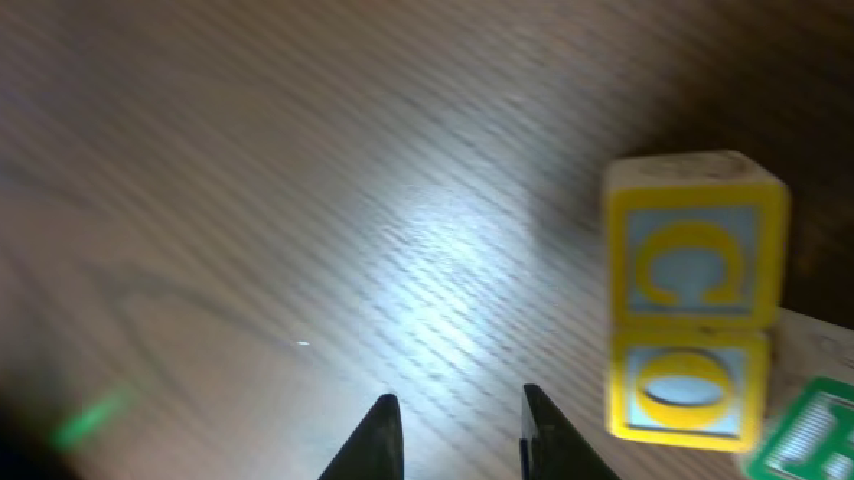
If arms enter from the left and right edges of the photo and the nearer arm always does the grasp, should the right arm take the block seen at (697, 203)?
Options: no | yes
=> yes
Moving sideways at a steady speed, the block seen at (697, 203) would exit the picture slowest by heading which way, left or right?
Options: left | right
=> left
